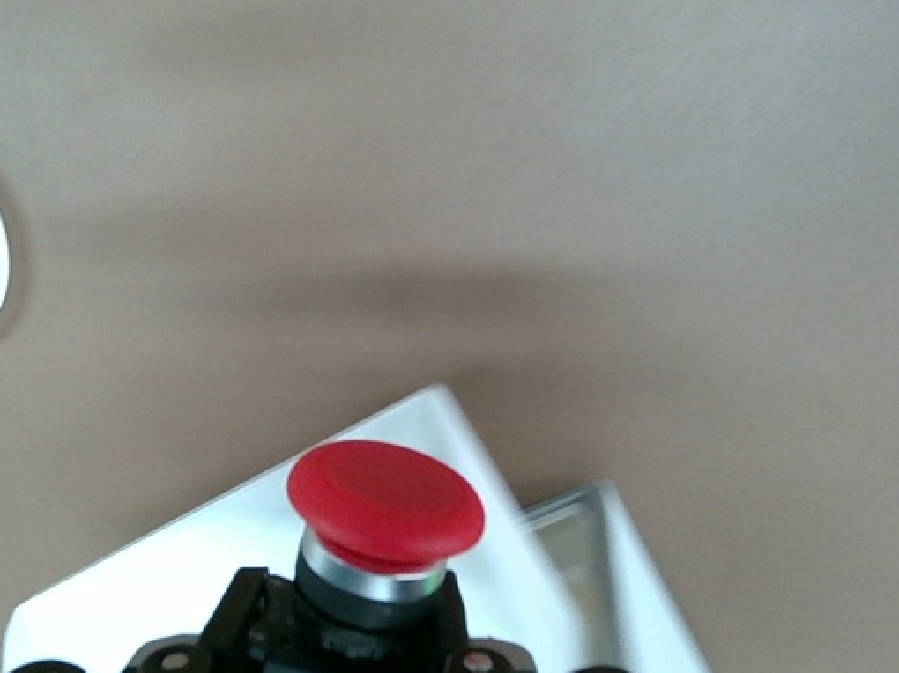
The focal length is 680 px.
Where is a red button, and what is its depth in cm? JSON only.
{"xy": [386, 510], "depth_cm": 12.8}
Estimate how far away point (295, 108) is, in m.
0.40
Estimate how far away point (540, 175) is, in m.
0.38
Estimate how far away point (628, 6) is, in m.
0.34
